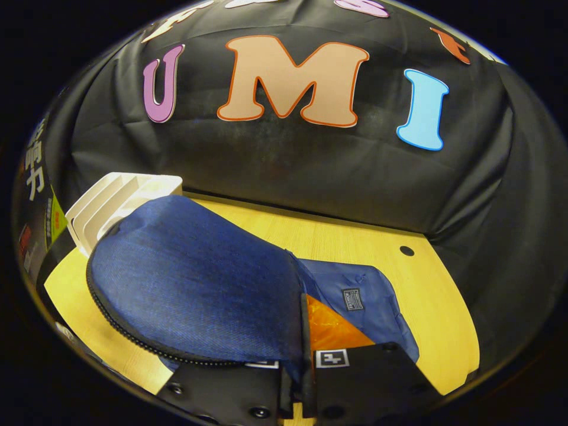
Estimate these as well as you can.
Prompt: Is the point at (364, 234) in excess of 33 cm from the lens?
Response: Yes.

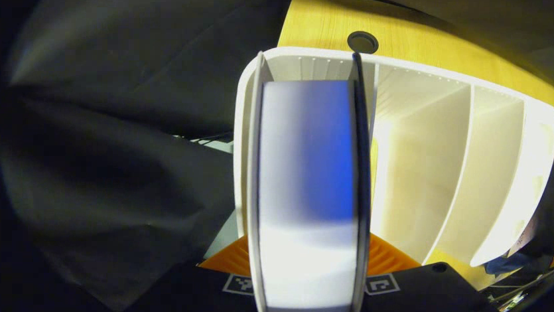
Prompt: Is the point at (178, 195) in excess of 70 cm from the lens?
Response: No.

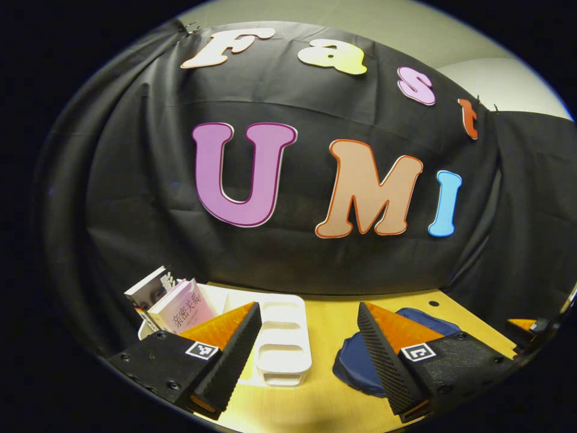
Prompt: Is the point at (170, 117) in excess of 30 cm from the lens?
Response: Yes.

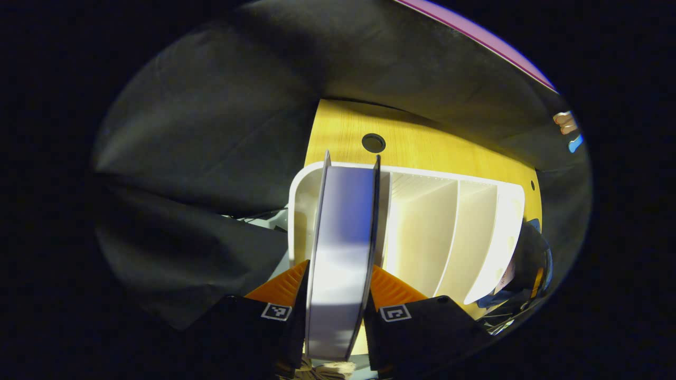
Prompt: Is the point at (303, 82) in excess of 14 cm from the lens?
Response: Yes.

